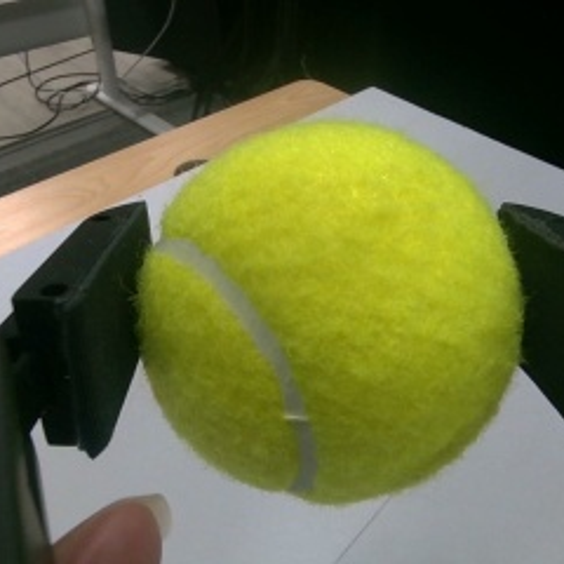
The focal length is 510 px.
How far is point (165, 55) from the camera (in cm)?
189.8
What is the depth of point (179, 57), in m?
1.877
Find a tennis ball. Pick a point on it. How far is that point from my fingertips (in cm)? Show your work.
Where the fingertips would meet: pixel (311, 260), depth ≈ 10.8 cm
Tennis ball: pixel (327, 292), depth ≈ 7.6 cm
Ahead = object depth - fingertip depth = 7.6 - 10.8 = -3.2 cm
Right of the fingertips ≈ 0.1 cm
Down from the fingertips ≈ 0.6 cm
Straight-line distance = √(ahead² + right² + down²) = √((-3.2)² + 0.1² + 0.6²) = 3.3 cm
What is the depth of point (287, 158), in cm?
8.4
